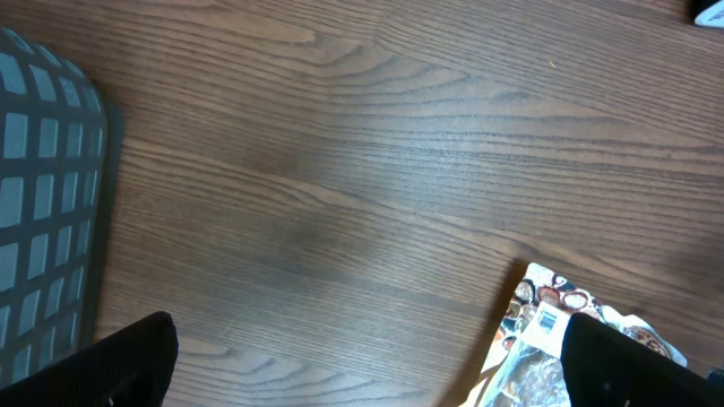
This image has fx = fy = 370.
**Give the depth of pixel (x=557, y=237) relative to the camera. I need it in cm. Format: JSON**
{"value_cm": 32.8}

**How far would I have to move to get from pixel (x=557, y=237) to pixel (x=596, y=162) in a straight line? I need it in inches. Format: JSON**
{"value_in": 2.9}

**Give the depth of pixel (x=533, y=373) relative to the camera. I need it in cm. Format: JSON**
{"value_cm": 34.3}

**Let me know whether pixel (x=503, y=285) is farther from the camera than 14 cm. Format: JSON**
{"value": true}

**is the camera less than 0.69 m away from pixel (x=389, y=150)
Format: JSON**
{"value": true}

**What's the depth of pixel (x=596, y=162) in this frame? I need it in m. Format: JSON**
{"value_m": 0.320}

